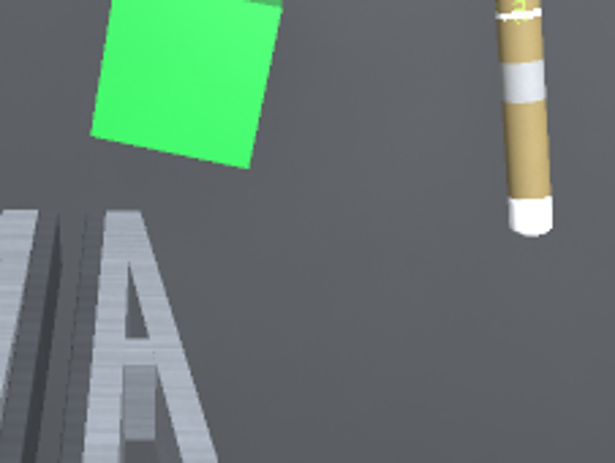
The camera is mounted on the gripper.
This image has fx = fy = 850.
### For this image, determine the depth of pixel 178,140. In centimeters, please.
Pixel 178,140 sits 18.1 cm from the camera.

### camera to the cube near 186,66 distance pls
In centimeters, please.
The depth of the cube near 186,66 is 17.5 cm.

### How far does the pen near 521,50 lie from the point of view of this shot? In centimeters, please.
The pen near 521,50 is at a depth of 20.2 cm.

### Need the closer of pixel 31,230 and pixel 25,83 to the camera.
Of pixel 25,83 and pixel 31,230, the one nearer the lens is pixel 31,230.

